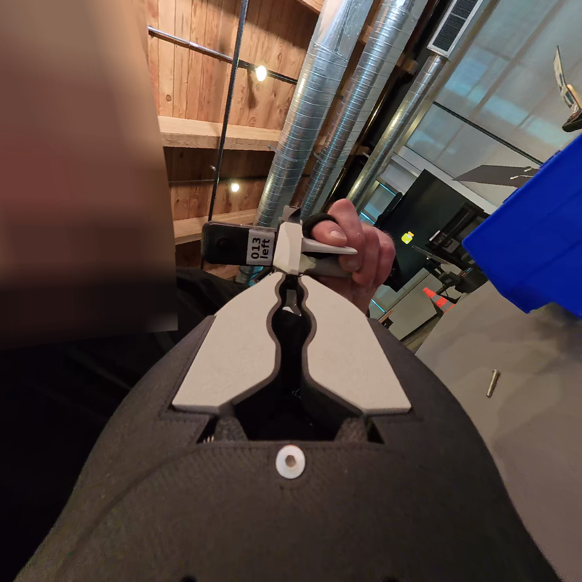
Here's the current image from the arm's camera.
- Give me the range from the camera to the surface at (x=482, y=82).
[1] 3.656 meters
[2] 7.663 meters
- 1
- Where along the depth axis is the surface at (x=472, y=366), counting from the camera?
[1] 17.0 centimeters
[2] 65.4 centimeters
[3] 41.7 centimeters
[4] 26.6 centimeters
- 4
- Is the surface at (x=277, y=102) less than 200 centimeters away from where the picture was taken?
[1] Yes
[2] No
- 2
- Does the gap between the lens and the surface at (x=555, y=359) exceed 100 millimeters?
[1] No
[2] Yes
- 2
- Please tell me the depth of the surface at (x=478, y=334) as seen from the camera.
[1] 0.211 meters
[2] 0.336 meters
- 2
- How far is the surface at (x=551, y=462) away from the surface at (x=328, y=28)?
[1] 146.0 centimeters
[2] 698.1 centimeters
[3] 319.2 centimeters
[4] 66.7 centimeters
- 3
